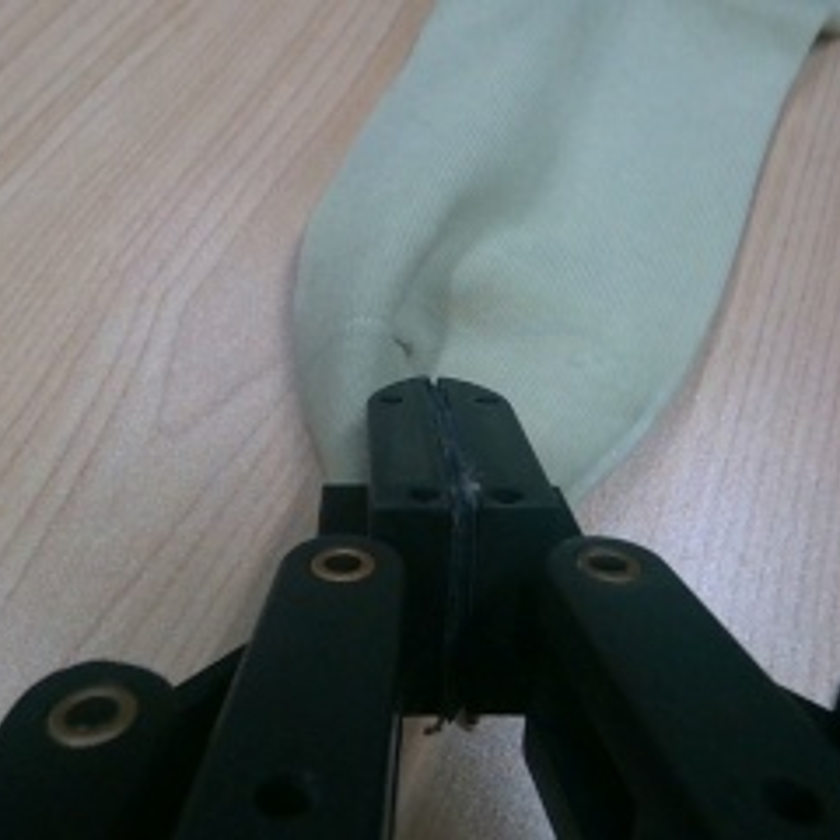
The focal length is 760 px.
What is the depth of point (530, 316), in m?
0.114
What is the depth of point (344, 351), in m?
0.104
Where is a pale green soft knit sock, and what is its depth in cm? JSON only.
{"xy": [523, 236], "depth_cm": 13.3}
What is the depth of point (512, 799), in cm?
9.5
